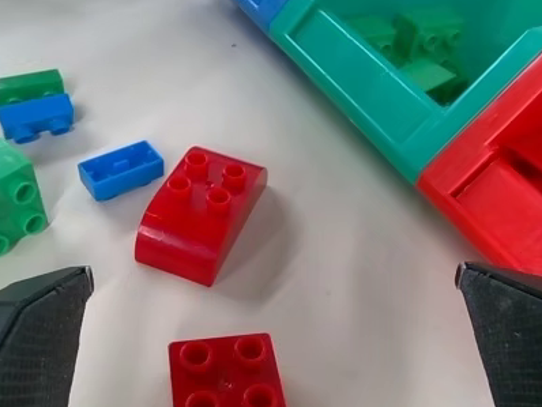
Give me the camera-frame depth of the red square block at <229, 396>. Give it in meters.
roughly 0.143 meters
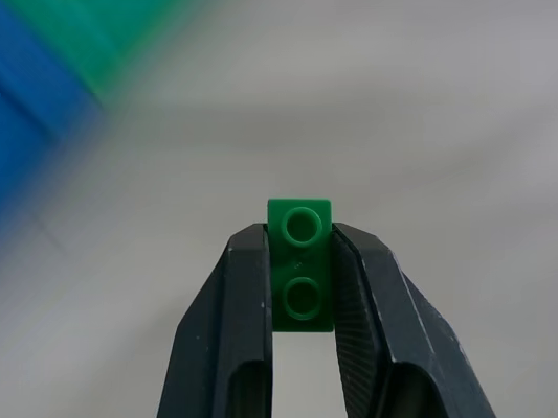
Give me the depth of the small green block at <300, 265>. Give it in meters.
roughly 0.090 meters
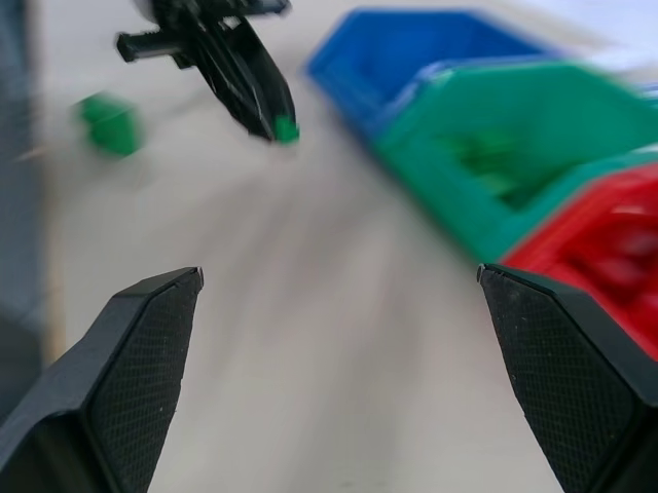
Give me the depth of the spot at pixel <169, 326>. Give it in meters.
roughly 0.080 meters
